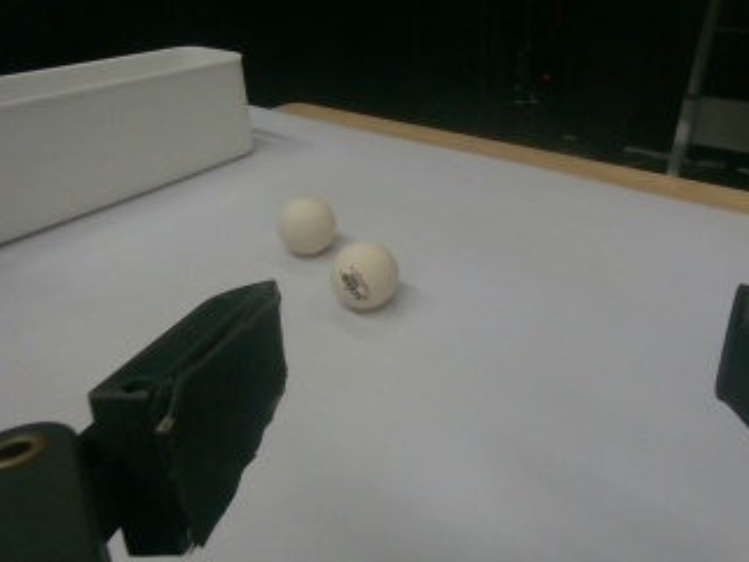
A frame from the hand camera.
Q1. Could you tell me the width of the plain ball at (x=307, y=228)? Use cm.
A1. Roughly 3.8 cm.

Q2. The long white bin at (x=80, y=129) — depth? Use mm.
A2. Roughly 384 mm.

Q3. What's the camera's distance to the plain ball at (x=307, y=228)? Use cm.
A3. Roughly 33.8 cm.

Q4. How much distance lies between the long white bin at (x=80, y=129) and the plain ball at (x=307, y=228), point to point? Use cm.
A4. Roughly 20.8 cm.

